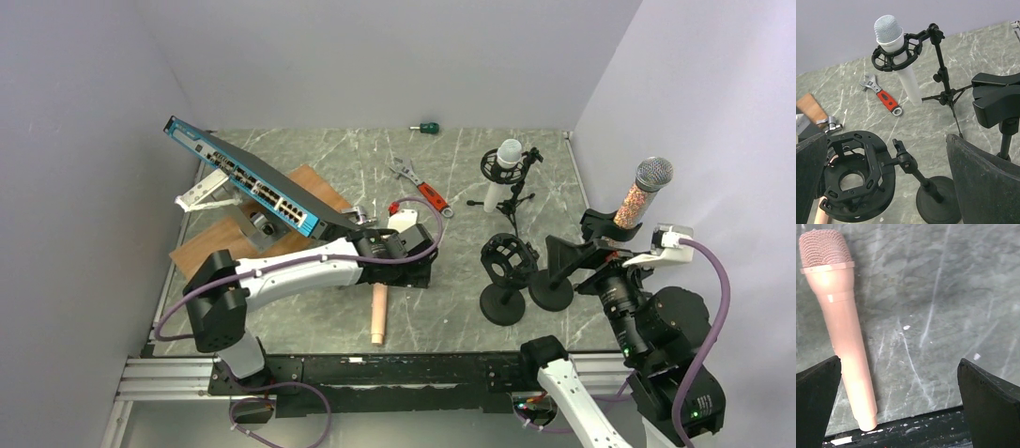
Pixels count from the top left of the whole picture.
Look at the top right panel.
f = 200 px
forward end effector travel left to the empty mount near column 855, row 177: 2.7 centimetres
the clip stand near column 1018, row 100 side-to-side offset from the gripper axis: 12.7 centimetres right
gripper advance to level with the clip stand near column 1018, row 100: 5.2 centimetres
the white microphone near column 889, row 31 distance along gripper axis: 23.6 centimetres
